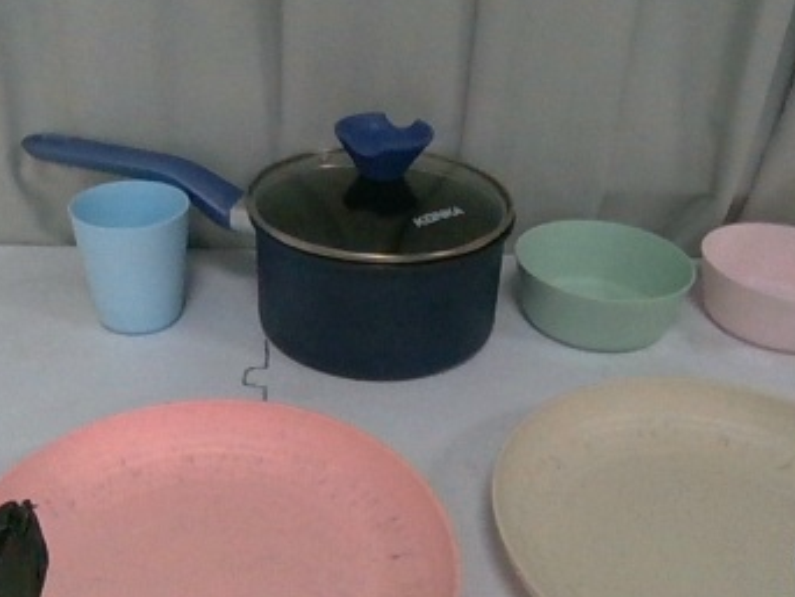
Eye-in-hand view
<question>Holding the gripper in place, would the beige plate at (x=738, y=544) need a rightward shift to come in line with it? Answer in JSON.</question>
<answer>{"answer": false}</answer>
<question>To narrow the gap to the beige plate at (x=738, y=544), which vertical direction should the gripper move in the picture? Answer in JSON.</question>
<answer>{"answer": "down"}</answer>
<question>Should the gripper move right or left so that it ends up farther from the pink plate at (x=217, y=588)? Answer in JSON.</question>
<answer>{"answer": "right"}</answer>
